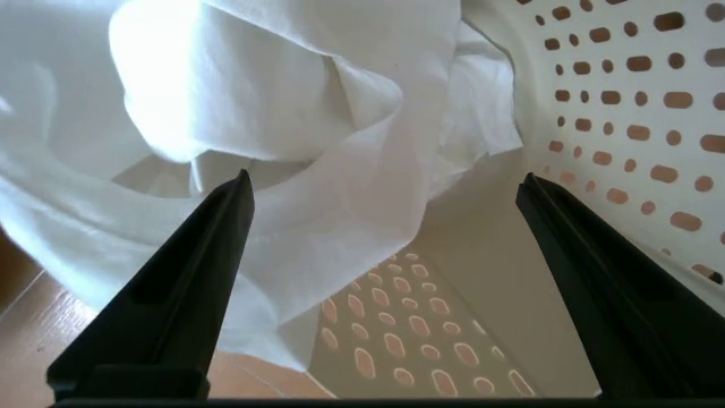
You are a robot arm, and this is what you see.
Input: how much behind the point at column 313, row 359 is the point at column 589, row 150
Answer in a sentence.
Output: My estimate is 17.3 cm.
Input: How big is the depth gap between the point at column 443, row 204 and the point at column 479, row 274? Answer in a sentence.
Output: The gap is 9.6 cm.
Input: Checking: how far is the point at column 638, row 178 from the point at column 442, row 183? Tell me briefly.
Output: Close to 21.2 cm.
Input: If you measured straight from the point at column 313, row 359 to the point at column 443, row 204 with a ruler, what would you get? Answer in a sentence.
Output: It comes to 31.7 cm.
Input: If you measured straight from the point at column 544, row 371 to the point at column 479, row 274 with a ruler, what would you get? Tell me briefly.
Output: Just about 12.1 cm.
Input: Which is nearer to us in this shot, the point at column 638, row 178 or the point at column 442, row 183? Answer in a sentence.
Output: The point at column 638, row 178 is nearer the lens.
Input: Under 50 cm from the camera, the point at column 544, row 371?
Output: Yes
